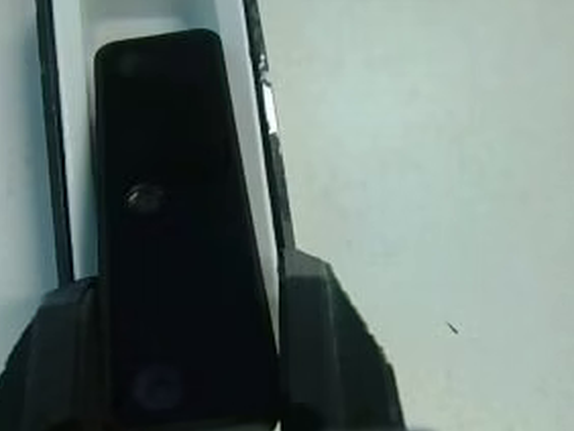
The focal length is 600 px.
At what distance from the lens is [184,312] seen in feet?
0.32

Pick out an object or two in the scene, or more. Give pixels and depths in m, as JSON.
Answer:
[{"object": "box", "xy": [53, 129], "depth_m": 0.126}]

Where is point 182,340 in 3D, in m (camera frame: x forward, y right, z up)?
(0.094, -0.017, -0.020)

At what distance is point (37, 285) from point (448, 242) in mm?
104

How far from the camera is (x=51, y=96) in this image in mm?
128

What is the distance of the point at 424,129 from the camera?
0.17 meters

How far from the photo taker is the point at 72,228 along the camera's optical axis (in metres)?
0.12

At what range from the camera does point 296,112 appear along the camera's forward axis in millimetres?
165

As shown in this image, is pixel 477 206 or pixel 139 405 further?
pixel 477 206

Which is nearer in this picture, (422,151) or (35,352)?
(35,352)

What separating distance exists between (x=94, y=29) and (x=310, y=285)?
84mm

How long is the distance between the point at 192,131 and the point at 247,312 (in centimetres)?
4.0

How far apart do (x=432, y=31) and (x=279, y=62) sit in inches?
1.80

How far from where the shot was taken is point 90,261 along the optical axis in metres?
0.11

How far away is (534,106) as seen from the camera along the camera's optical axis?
0.609 ft

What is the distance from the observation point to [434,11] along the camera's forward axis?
187mm

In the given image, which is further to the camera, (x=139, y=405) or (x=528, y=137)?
(x=528, y=137)

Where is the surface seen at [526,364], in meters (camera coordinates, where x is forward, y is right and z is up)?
(0.159, 0.060, -0.038)
